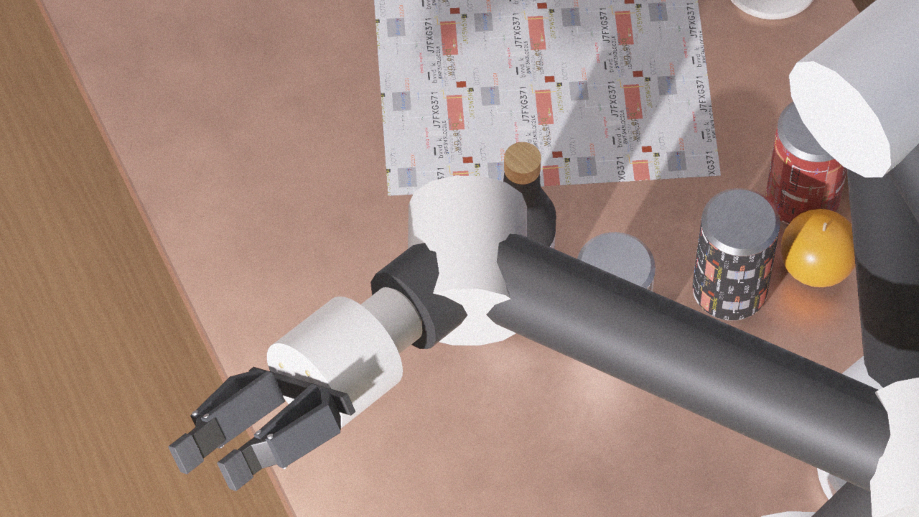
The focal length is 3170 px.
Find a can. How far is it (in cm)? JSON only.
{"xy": [735, 253], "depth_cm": 264.9}
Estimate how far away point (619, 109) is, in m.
2.859
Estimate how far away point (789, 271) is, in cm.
275.1
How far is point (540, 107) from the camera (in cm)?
286.0
